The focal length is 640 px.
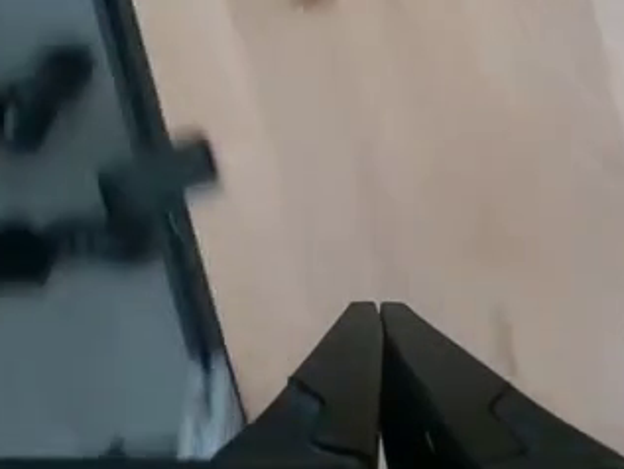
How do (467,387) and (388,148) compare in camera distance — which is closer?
(467,387)

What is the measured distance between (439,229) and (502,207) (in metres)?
0.03

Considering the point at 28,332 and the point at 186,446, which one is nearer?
the point at 186,446

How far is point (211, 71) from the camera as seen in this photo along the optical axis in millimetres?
283

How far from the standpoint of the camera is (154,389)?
1.26 metres

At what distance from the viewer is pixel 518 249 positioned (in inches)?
10.03

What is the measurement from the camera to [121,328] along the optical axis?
1.27 m

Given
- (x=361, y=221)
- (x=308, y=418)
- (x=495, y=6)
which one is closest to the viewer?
(x=308, y=418)

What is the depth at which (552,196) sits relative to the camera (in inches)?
9.78

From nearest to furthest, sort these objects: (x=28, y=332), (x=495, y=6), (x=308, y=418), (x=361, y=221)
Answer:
1. (x=308, y=418)
2. (x=495, y=6)
3. (x=361, y=221)
4. (x=28, y=332)

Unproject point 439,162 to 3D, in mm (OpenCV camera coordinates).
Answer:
(53, -30, 259)

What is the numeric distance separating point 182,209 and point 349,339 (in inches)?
8.55

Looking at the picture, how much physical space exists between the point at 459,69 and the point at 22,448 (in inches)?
56.27

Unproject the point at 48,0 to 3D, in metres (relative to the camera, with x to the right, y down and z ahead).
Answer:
(-0.515, -0.457, 1.229)

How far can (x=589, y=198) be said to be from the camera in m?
0.24

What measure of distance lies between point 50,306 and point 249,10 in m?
1.19

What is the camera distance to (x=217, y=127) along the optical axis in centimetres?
28.5

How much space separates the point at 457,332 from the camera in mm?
266

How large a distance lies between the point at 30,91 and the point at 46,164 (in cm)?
14.5

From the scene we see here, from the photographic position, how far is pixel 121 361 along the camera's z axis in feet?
4.20

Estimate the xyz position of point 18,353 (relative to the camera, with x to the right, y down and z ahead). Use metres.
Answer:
(-0.622, 0.252, 1.359)

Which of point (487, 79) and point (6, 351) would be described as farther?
point (6, 351)

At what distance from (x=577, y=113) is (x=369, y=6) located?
0.09m
